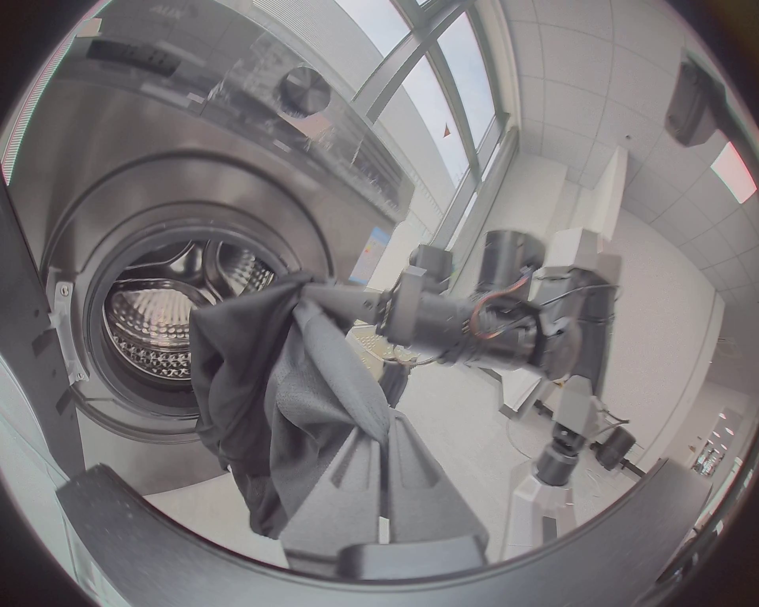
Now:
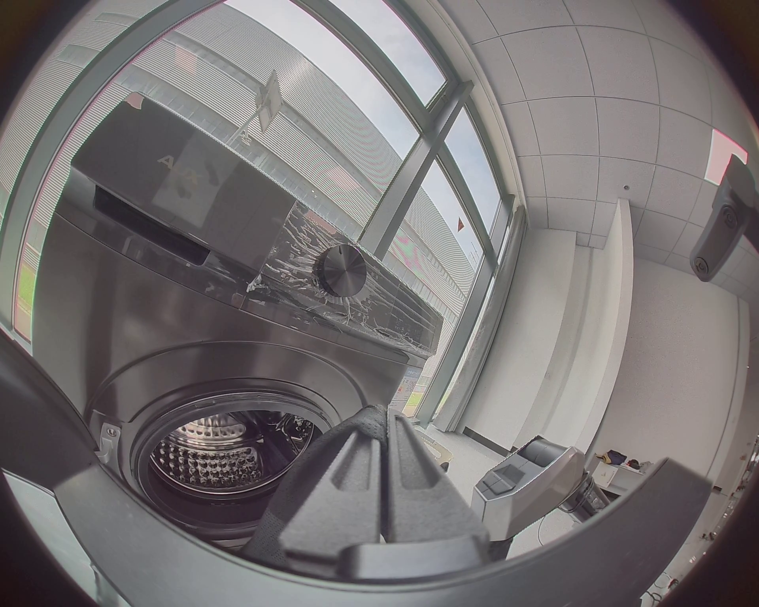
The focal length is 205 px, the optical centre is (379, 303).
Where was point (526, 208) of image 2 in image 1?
[520, 130]
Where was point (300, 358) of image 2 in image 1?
[259, 184]
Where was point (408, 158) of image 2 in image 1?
[394, 52]
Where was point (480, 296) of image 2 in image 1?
[460, 210]
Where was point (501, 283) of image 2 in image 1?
[483, 200]
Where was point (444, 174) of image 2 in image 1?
[434, 73]
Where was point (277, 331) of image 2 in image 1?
[236, 145]
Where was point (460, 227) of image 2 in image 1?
[446, 133]
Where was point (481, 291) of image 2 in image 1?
[461, 205]
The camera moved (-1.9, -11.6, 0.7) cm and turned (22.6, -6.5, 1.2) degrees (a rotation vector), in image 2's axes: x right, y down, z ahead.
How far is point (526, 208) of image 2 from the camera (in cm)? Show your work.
Match in image 1: (520, 130)
Lens distortion: too large to triangulate
Depth by eye ≈ 209.0 cm
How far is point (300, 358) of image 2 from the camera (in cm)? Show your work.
Match in image 1: (259, 184)
Lens distortion: too large to triangulate
Depth by eye ≈ 23.5 cm
